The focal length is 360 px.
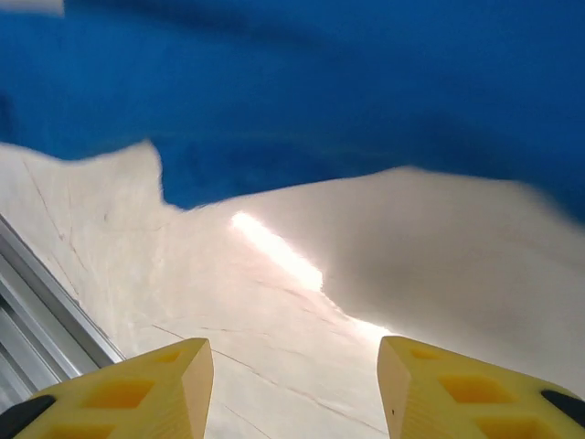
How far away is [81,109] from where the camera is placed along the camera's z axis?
175 mm

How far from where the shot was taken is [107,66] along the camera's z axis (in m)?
0.164

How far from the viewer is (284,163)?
129 mm

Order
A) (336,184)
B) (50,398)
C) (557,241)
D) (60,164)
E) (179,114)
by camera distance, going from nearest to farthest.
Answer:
(50,398) → (557,241) → (336,184) → (179,114) → (60,164)

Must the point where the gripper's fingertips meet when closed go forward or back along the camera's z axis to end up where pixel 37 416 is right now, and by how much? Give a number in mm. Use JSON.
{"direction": "back", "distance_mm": 34}

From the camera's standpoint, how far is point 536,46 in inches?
3.85

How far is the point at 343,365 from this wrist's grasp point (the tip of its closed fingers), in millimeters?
50

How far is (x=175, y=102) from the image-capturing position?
0.149m

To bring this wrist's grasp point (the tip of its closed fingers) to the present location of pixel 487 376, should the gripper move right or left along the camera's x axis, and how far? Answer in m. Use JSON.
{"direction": "right", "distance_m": 0.037}

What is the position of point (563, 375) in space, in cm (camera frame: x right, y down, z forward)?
(8.2, 4.6, 10.6)

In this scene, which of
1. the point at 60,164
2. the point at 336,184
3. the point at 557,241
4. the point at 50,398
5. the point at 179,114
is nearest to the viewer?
the point at 50,398

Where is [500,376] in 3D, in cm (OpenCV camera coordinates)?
(4.1, 3.0, 6.8)

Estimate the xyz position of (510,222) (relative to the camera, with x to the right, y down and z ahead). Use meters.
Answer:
(0.067, 0.001, 0.107)

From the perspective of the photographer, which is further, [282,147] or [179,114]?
[179,114]

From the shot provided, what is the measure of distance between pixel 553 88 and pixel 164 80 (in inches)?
5.42

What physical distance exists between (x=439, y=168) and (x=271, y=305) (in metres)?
0.080

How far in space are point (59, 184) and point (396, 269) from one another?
0.176m

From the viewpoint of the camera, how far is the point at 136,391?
71 millimetres

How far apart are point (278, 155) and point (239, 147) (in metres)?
0.016

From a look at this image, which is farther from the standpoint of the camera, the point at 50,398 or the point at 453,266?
the point at 453,266

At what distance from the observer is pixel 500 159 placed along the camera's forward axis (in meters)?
0.103

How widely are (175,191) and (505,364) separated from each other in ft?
0.454

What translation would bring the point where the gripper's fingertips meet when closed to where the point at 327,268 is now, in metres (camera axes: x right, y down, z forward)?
(0.013, -0.018, 0.040)

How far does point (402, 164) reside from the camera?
0.384ft

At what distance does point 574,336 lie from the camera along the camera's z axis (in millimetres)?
104

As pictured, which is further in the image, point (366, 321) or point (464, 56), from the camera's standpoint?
point (366, 321)

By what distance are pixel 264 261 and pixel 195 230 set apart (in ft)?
0.116
